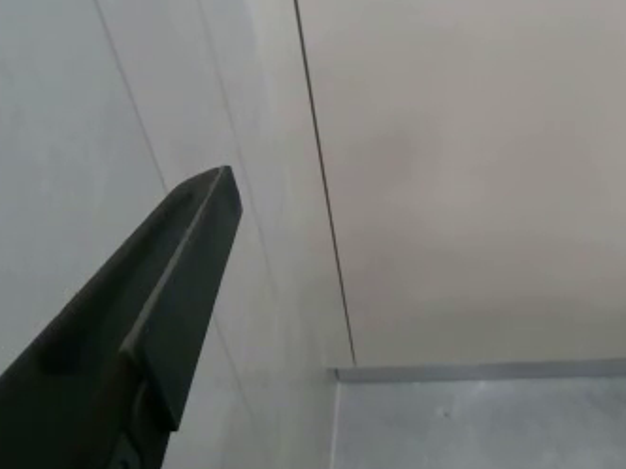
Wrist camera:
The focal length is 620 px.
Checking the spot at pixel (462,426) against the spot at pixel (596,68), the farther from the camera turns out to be the spot at pixel (462,426).
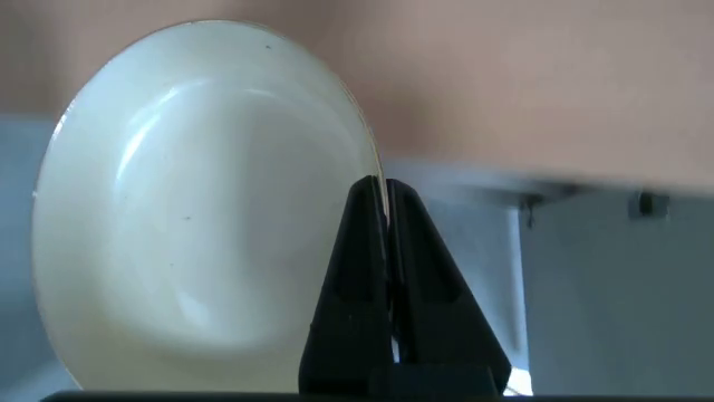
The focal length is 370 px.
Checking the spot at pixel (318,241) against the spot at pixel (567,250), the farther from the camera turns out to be the spot at pixel (567,250).
